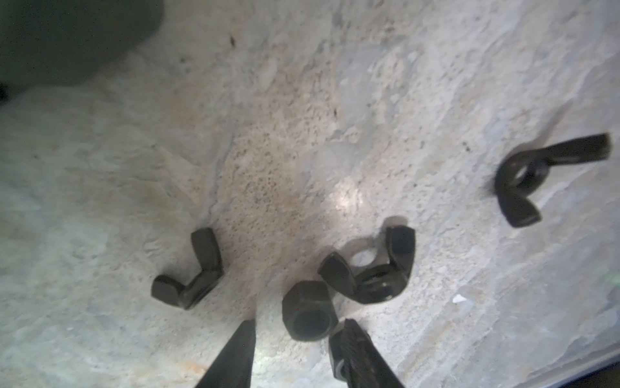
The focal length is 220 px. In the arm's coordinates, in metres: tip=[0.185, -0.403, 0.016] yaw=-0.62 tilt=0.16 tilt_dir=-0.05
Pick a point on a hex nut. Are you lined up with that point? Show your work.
Hex nut: pixel (308, 313)
Going straight down, the gripper lands at: (301, 326)
Gap right in the image ≈ 0.002 m
Gap up in the image ≈ 0.014 m
Image right, in the arm's axes = (cos(yaw), sin(yaw)) = (cos(-0.62), sin(-0.62)) = (0.814, -0.581)
Image up, in the arm's axes = (-sin(yaw), cos(yaw)) = (0.581, 0.814)
Move = gap right * image right + gap up * image up = 0.002 * (0.814, -0.581) + 0.014 * (0.581, 0.814) = (0.010, 0.010) m
Goal = tip + move = (0.185, -0.403) + (0.010, 0.010) = (0.195, -0.393) m
Distance to move = sqrt(0.010^2 + 0.010^2) = 0.014 m
Lined up (within 0.02 m)? 0.014 < 0.02, so yes
